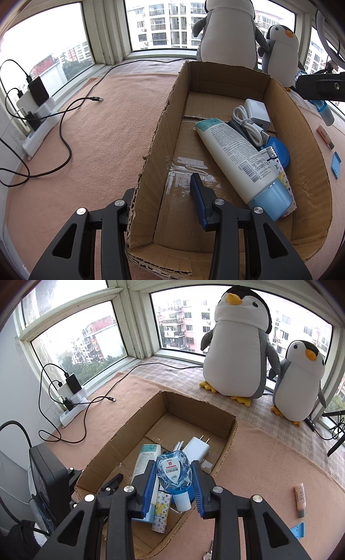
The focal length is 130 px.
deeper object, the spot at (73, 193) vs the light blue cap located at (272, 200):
The spot at (73, 193)
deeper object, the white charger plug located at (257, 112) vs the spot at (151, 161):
The white charger plug located at (257, 112)
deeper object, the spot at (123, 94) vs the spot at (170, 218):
The spot at (123, 94)
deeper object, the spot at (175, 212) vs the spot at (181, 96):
The spot at (181, 96)
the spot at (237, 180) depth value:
0.101 m
